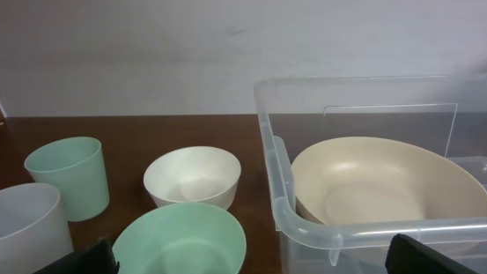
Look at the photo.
From the camera's view, which way would the pale green cup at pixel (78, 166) have to be slid to move it toward the gripper, right or left? -> right
With the picture turned half a revolution, where would the gripper lie relative to the pale green cup, right or left? -> left
